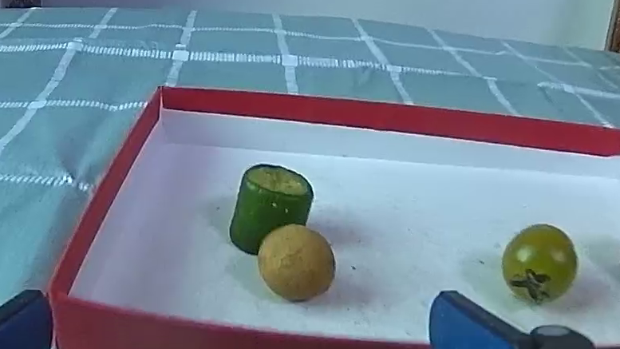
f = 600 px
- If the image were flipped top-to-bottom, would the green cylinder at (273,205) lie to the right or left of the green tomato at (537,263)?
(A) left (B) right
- (A) left
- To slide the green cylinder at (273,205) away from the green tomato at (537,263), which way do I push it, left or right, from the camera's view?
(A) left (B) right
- (A) left
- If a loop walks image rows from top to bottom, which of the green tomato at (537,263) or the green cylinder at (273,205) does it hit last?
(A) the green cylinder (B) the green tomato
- (B) the green tomato
